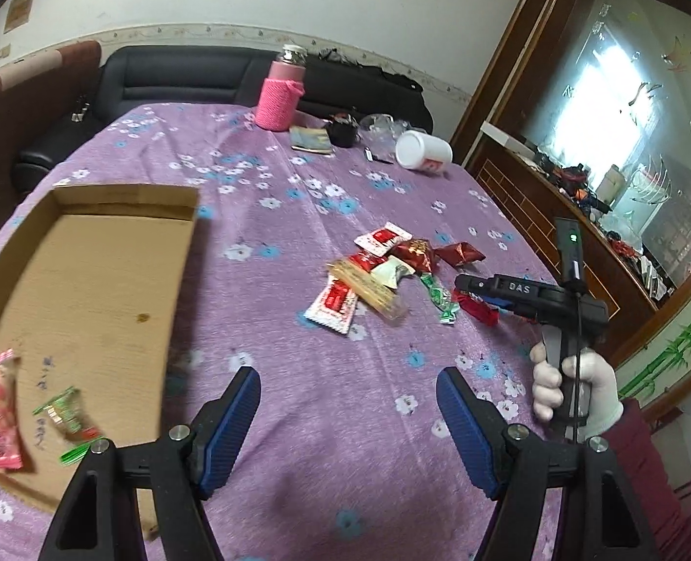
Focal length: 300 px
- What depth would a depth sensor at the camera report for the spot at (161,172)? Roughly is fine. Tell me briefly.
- The depth of the spot at (161,172) is 331 millimetres.
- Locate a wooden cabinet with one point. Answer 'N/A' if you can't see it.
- (546,197)
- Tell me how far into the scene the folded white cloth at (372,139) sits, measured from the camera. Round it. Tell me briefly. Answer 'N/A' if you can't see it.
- N/A
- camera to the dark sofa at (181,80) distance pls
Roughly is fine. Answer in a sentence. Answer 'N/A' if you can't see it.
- The range from the camera to the dark sofa at (181,80) is 1036 millimetres.
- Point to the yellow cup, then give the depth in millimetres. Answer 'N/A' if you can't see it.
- N/A
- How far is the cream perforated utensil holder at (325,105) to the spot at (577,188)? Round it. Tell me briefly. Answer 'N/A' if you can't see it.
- N/A
